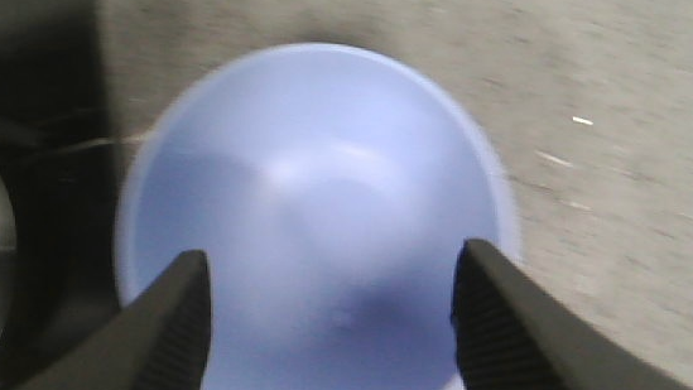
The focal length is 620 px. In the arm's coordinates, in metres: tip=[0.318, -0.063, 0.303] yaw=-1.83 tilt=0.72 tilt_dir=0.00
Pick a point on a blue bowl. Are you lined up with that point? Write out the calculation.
Blue bowl: pixel (332, 182)
Going straight down, the gripper lands at: (421, 313)
Gap right in the picture ≈ -0.040 m
Gap up in the picture ≈ 0.064 m
Picture right, in the arm's axes = (cos(yaw), sin(yaw)) = (cos(-1.83), sin(-1.83)) = (-0.256, -0.967)
Picture up, in the arm's axes = (-sin(yaw), cos(yaw)) = (0.967, -0.256)
Move = gap right × picture right + gap up × picture up = -0.040 × (-0.256, -0.967) + 0.064 × (0.967, -0.256) = (0.072, 0.022) m
Goal = tip + move = (0.318, -0.063) + (0.072, 0.022) = (0.390, -0.041) m
Distance to move = √(0.072² + 0.022²) = 0.075 m
Lined up (within 0.02 m)? 0.075 ≥ 0.02, so no
